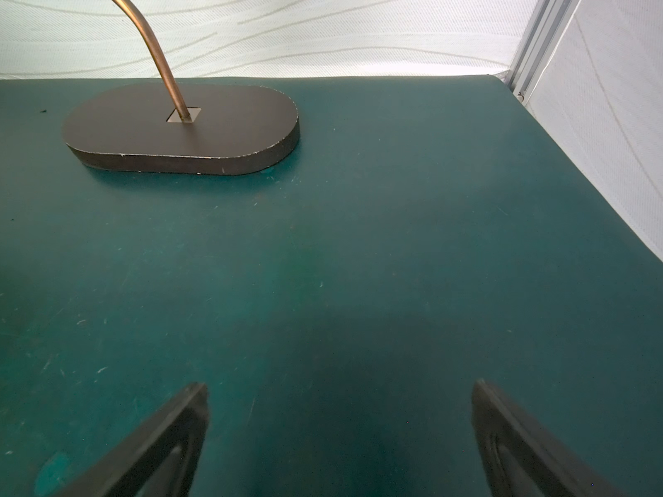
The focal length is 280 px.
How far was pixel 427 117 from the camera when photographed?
12.54 inches

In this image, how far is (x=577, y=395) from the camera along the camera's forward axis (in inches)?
6.19

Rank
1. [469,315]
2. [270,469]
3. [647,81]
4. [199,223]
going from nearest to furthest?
1. [270,469]
2. [469,315]
3. [199,223]
4. [647,81]

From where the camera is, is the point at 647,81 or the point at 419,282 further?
the point at 647,81

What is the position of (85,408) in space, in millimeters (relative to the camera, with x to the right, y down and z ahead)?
(-129, 79, 148)

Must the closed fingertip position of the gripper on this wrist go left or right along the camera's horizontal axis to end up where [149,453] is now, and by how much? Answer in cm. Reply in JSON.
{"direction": "left", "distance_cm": 4.9}

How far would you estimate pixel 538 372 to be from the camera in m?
0.163

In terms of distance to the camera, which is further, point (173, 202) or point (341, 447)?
point (173, 202)

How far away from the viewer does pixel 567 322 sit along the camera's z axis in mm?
181

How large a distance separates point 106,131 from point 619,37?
50.1 cm

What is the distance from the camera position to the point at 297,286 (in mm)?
192

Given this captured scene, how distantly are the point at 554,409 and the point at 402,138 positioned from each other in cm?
24.2

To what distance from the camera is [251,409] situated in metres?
0.150

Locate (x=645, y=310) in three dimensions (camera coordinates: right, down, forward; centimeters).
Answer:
(21.2, 3.9, 18.7)

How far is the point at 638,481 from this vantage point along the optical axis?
0.454 feet

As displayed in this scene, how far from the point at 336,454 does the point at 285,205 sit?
167 millimetres

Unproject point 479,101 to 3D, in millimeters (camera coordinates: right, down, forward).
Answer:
(185, -172, 344)

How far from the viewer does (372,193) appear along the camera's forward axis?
24.6 cm

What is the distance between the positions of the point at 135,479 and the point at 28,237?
9.27 inches

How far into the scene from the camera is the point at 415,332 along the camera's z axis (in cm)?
17.5

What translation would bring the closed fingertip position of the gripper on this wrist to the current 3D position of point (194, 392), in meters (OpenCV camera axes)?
(-0.048, -0.003, -0.001)

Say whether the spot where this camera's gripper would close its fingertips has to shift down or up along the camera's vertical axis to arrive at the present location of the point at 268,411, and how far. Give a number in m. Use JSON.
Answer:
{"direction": "down", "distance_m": 0.032}

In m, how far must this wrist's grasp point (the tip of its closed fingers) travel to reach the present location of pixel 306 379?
0.067

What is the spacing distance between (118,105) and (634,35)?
504 millimetres

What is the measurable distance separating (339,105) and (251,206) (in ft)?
0.584

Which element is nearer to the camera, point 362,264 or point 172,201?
point 362,264

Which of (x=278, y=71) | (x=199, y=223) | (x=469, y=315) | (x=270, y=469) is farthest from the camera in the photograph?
(x=278, y=71)
